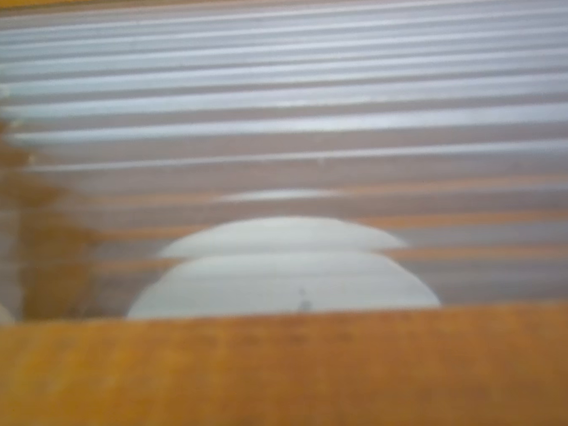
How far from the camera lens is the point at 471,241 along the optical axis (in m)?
0.072

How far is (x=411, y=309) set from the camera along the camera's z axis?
58 millimetres

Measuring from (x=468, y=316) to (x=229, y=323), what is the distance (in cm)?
4.9

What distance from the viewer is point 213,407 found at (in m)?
0.046

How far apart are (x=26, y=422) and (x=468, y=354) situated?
0.281 ft

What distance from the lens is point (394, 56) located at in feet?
0.464

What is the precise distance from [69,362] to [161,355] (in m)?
0.019

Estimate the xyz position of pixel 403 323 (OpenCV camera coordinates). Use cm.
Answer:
(2.4, 2.1, 5.5)

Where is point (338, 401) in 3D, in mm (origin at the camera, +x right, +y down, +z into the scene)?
(9, 31, 46)

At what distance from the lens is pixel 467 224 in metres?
0.076

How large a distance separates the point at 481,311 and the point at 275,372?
0.043 meters

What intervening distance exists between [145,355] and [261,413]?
0.025 metres

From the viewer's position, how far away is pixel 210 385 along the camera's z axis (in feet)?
0.159

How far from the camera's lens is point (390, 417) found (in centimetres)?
4.4

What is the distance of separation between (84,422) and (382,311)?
6.0 cm

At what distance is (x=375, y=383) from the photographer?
48 mm

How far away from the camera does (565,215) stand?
0.265ft

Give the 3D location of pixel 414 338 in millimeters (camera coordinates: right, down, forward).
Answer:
(25, 23, 54)
